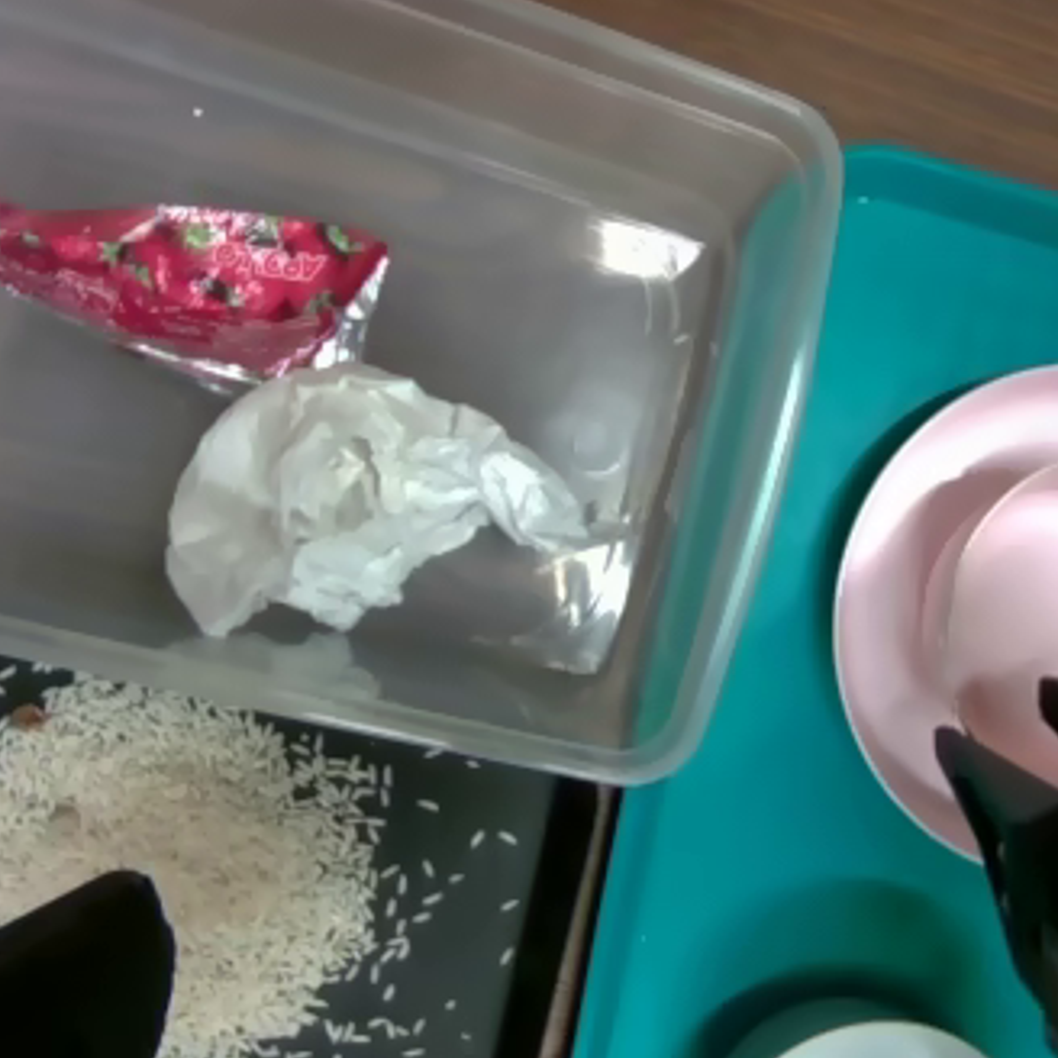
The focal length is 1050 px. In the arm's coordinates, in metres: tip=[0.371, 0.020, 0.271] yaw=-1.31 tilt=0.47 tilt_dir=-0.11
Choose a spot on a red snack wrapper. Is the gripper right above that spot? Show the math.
Red snack wrapper: pixel (224, 288)
Going straight down, the gripper lands at: (528, 643)
Gap right in the image ≈ -0.097 m
Gap up in the image ≈ 0.114 m
Image right, in the arm's axes = (cos(yaw), sin(yaw)) = (cos(-1.31), sin(-1.31)) = (0.258, -0.966)
Image up, in the arm's axes = (-sin(yaw), cos(yaw)) = (0.966, 0.258)
Move = gap right × image right + gap up × image up = -0.097 × (0.258, -0.966) + 0.114 × (0.966, 0.258) = (0.085, 0.123) m
Goal = tip + move = (0.371, 0.020) + (0.085, 0.123) = (0.456, 0.143) m
Distance to move = √(0.085² + 0.123²) = 0.150 m
Lined up (within 0.02 m)? 0.150 ≥ 0.02, so no
